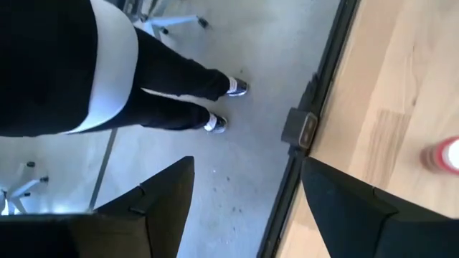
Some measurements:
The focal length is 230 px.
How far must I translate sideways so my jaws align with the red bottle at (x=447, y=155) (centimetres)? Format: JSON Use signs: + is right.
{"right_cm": 16.6}
